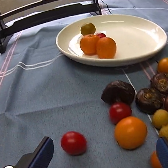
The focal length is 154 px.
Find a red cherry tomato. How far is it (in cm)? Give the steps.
Position in the image: (73, 142)
Opposite edges: (60, 143), (87, 143)
Apparent size = 87 - 60 = 27 px
Real size ≈ 3.2 cm
Depth = focal length * real size / apparent size = 154 * 3.2 / 27 = 18.3 cm
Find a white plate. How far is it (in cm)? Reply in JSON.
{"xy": [146, 44], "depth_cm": 33.0}
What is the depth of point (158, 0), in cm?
63.6
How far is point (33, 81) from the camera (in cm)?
27.5
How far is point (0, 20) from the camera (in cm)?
38.4
